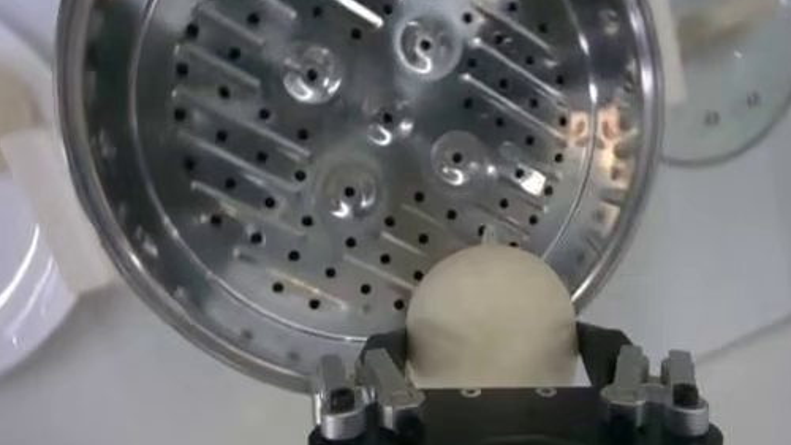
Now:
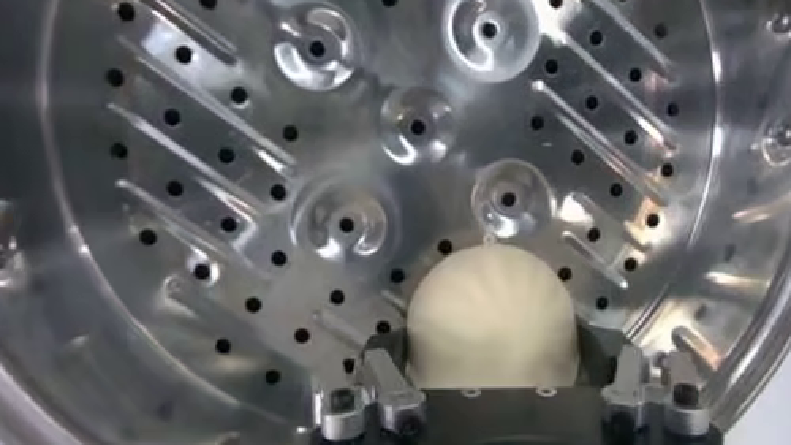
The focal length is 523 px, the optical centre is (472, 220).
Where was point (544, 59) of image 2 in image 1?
[466, 58]
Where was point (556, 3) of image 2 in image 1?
[467, 20]
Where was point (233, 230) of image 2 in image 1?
[273, 206]
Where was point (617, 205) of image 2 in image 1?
[532, 150]
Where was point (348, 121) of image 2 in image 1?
[341, 120]
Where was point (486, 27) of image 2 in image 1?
[423, 43]
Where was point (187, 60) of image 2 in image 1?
[226, 95]
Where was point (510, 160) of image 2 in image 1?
[454, 131]
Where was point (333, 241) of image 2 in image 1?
[342, 204]
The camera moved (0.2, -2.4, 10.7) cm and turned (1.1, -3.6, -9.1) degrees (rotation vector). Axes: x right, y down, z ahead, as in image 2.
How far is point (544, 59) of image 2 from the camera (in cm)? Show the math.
In image 1: (466, 58)
Lens distortion: small
Without the rotation = (466, 58) rotated by (-1.1, 3.6, 9.1) degrees = (524, 72)
Parallax in x = 524 - 544 = -20 px
Pixels from centre = 524 - 472 = 52 px
Depth = (focal length * move right - pixels from centre * move ahead) / parallax = (523 * 0.2 - 52 * 10.7) / (-20) = (104.6 - 556.4) / (-20) = -451.8 / (-20) = 22.6 cm
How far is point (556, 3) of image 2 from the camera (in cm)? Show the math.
In image 1: (467, 20)
Lens distortion: small
Without the rotation = (467, 20) rotated by (-1.1, 3.6, 9.1) degrees = (530, 35)
Parallax in y = 35 - 3 = 32 px
Pixels from centre = 35 - 220 = -185 px
Depth = (focal length * move down - pixels from centre * move ahead) / parallax = (523 * (-2.4) - (-185) * 10.7) / 32 = (-1255.2 - (-1979.5)) / 32 = 724.3 / 32 = 22.6 cm
